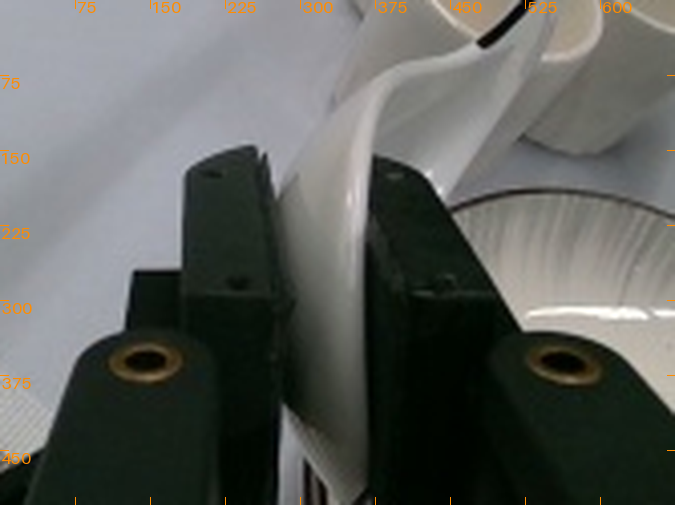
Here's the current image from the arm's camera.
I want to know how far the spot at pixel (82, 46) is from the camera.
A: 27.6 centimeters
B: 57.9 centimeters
A
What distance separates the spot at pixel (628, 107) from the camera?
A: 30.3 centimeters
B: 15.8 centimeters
A
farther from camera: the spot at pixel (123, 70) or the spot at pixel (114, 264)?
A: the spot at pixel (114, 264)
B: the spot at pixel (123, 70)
B
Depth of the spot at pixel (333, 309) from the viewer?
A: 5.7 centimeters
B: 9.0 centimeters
B
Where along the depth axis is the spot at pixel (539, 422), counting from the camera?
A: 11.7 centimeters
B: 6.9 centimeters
B
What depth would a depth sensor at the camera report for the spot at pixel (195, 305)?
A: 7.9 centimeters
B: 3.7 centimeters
A
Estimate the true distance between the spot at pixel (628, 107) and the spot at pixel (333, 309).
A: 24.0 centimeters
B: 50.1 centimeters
A
